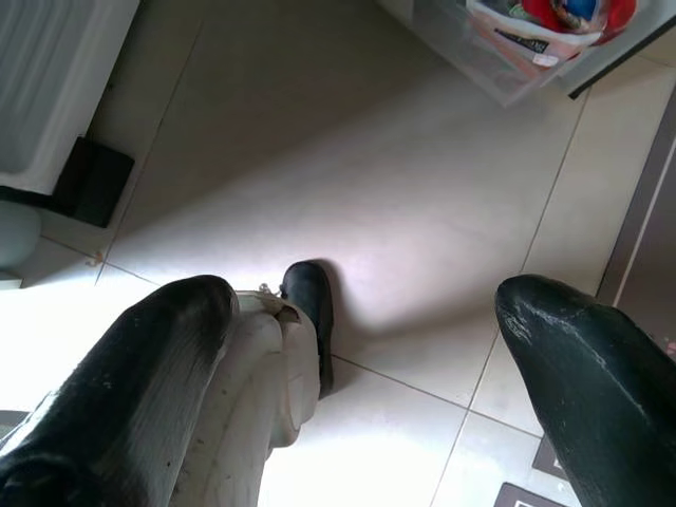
> Camera distance of the spot at pixel (456, 169)?
a. 11.2 in
b. 24.2 in
b
> Camera distance of the spot at pixel (645, 123)?
a. 23.7 in
b. 16.6 in
a
> Camera distance of the spot at pixel (298, 235)?
a. 12.9 in
b. 24.8 in
b
> Camera distance of the spot at pixel (44, 265)?
a. 88.7 in
b. 47.7 in
c. 25.7 in
c
> Camera distance of the spot at pixel (157, 105)?
a. 24.7 in
b. 48.4 in
a
